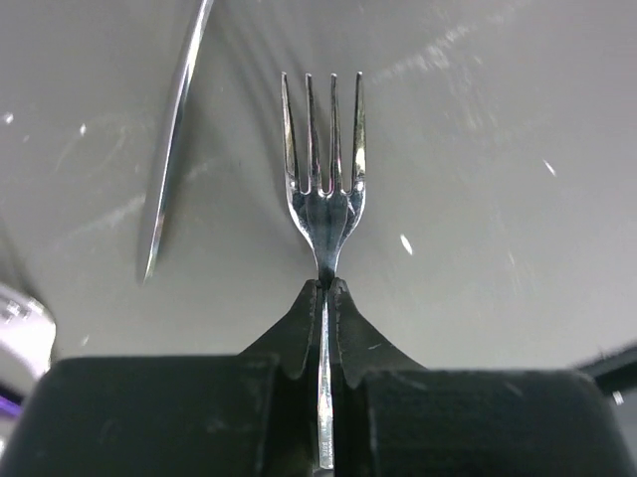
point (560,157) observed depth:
14.7 centimeters
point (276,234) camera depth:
15.0 centimeters
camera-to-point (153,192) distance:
13.6 centimeters
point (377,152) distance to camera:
13.8 centimeters
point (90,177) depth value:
13.1 centimeters
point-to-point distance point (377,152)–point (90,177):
10.0 centimeters
